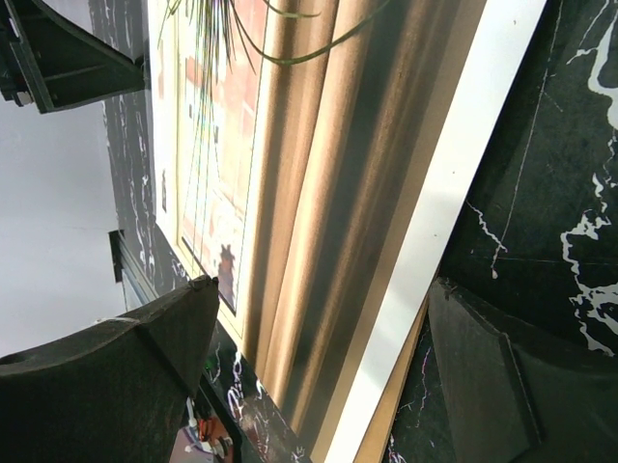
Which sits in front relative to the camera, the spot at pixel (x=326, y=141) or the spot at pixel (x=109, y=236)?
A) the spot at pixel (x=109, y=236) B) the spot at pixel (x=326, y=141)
B
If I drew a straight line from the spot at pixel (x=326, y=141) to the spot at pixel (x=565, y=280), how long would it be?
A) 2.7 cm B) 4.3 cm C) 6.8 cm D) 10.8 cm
D
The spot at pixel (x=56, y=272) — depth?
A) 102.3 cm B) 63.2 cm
B
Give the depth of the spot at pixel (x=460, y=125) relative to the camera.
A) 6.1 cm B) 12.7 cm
B
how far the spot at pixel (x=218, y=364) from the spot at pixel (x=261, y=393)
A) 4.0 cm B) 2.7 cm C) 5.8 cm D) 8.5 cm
D
